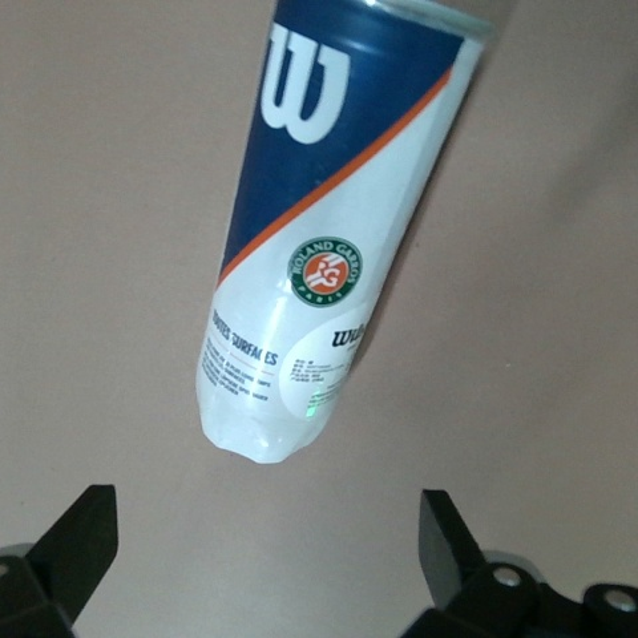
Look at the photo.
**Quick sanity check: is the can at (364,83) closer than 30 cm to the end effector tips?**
Yes.

